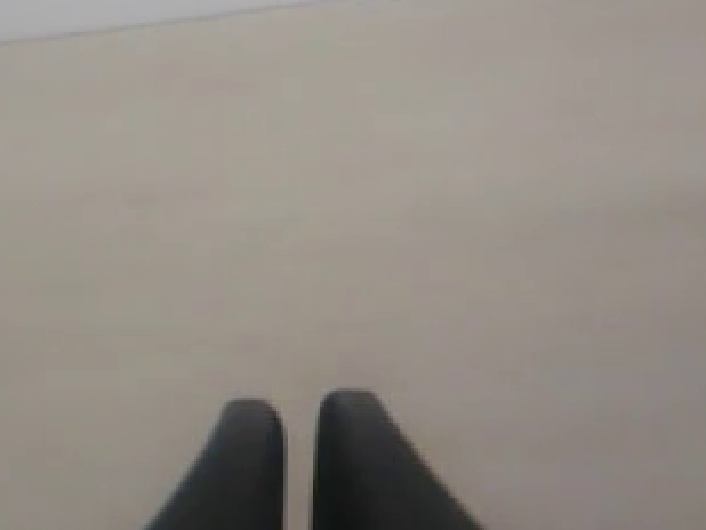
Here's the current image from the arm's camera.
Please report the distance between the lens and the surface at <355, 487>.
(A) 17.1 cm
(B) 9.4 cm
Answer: (B)
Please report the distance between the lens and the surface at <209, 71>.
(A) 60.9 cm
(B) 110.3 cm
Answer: (A)
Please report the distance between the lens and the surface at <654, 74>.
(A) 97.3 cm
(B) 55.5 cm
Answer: (B)
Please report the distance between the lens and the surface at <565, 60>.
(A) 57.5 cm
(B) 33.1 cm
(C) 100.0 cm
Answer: (A)
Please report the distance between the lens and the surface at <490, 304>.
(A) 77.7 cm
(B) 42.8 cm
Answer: (B)
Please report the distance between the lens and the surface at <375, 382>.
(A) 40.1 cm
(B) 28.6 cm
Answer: (A)
